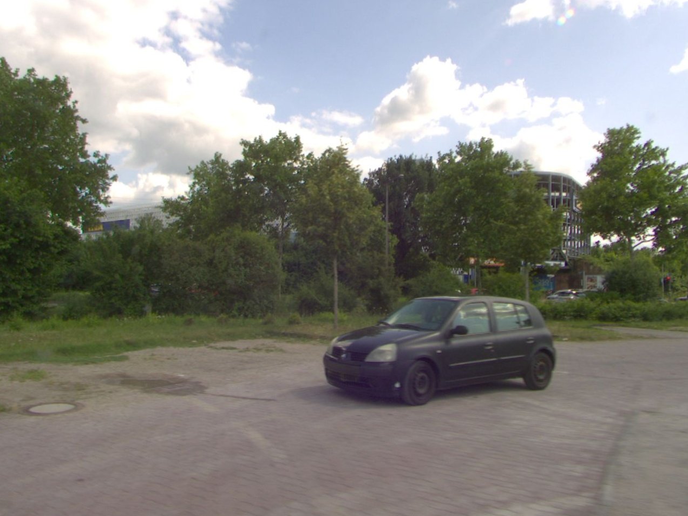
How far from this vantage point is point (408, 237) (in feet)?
202

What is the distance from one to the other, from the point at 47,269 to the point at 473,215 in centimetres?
2506

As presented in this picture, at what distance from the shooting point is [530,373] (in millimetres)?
8183

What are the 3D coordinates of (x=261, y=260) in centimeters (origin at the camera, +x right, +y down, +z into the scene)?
(-380, 10, 2422)

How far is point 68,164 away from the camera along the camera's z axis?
26.2 m

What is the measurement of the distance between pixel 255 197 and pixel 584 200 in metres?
28.8

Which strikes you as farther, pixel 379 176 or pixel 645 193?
pixel 379 176

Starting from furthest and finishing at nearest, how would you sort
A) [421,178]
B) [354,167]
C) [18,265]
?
[421,178] > [18,265] > [354,167]

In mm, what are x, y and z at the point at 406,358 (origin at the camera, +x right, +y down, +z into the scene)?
(790, 1238, 6816)

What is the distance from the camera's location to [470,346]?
7.41m

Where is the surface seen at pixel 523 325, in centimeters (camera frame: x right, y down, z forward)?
(278, 102, 840)

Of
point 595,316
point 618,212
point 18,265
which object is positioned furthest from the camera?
point 618,212

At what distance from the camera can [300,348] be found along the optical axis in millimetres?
13183

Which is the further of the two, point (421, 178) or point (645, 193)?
point (421, 178)

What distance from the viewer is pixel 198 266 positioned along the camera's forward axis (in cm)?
2249

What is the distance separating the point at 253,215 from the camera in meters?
31.5

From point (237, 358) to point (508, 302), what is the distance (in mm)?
15838

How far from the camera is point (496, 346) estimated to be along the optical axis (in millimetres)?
7581

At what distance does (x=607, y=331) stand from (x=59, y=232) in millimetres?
21673

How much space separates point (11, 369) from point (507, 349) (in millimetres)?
8156

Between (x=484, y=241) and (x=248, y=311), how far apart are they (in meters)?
21.6

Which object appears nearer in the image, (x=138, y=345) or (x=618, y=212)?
(x=138, y=345)

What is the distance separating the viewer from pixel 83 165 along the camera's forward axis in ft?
86.4
